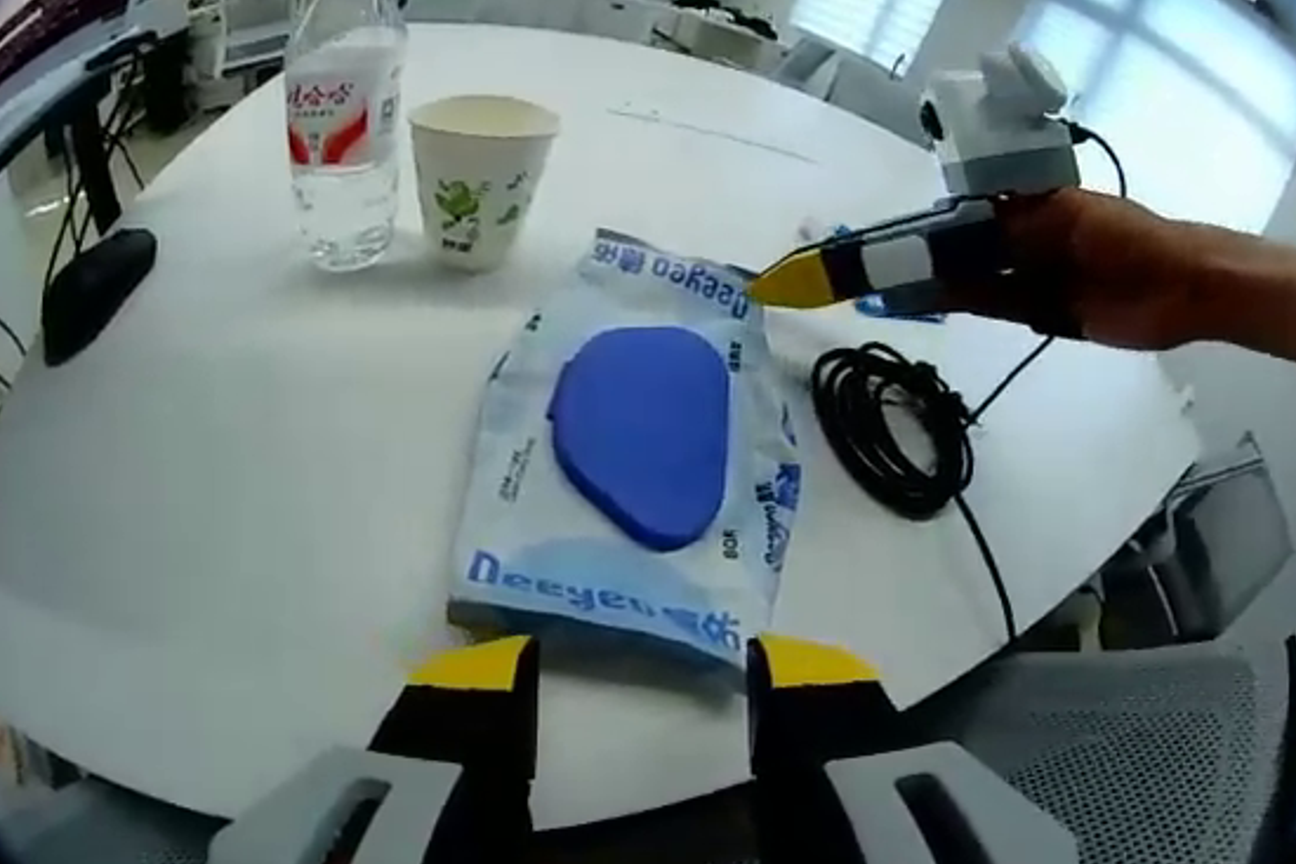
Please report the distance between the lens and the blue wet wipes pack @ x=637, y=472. approximately 18.0 cm
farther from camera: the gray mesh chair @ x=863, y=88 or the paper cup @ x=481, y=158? the gray mesh chair
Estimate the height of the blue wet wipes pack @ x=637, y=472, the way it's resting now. approximately 2.5 cm
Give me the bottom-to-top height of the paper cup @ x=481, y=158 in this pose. approximately 7.9 cm
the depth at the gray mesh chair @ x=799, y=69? approximately 204.3 cm
